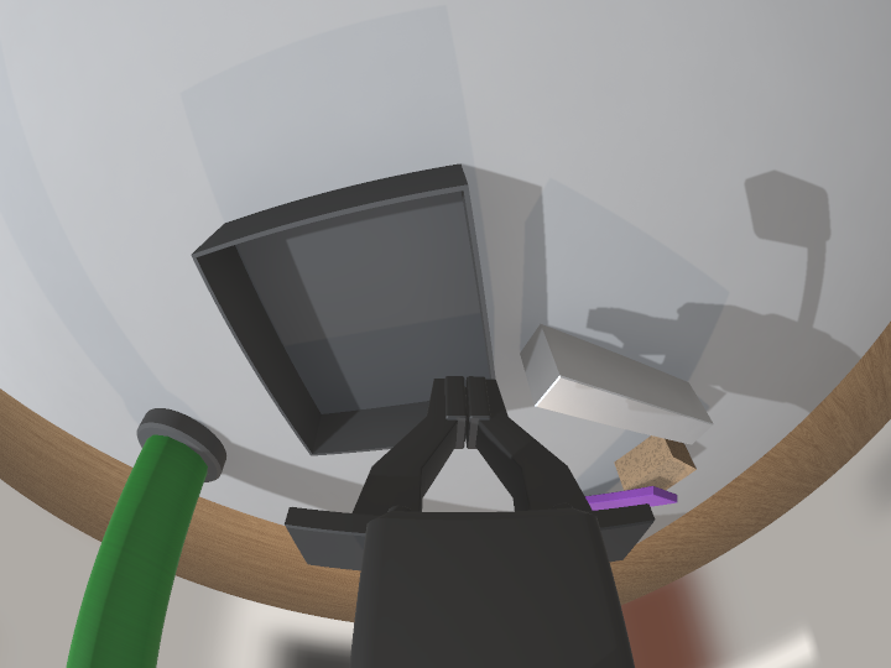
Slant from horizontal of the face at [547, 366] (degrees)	90
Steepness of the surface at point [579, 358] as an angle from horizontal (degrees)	90
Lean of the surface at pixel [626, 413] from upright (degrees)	90
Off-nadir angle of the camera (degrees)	38
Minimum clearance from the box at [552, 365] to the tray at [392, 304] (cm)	1.9
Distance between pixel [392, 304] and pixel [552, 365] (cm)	9.4
